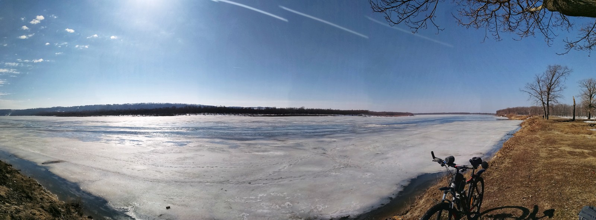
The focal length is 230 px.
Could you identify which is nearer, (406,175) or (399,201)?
(399,201)

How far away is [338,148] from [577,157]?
8428 mm

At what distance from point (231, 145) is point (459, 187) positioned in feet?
39.3

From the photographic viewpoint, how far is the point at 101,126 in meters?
26.6

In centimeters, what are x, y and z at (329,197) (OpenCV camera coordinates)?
(80, 225, 601)

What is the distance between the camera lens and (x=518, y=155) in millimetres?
7594

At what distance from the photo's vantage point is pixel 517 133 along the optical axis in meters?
18.1

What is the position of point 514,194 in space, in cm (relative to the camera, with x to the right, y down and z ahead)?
(396, 153, 427)

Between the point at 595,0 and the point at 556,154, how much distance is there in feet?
22.4

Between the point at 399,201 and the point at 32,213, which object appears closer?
the point at 32,213

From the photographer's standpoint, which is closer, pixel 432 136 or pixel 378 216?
pixel 378 216

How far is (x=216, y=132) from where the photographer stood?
20016 millimetres

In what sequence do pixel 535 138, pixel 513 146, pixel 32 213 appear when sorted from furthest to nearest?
pixel 535 138 → pixel 513 146 → pixel 32 213

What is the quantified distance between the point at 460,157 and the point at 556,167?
4.86m

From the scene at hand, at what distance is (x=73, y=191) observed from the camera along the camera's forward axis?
22.0 feet

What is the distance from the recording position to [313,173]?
26.3ft

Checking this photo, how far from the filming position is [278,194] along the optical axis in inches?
247

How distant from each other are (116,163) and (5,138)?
16.5 meters

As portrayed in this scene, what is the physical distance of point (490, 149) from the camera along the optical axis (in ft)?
41.2

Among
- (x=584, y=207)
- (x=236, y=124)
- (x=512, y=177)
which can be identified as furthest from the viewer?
(x=236, y=124)

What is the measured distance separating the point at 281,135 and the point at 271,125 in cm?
974

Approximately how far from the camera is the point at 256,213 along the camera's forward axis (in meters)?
5.24

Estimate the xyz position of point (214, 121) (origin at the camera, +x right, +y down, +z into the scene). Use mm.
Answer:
(-12126, 1613, 33719)
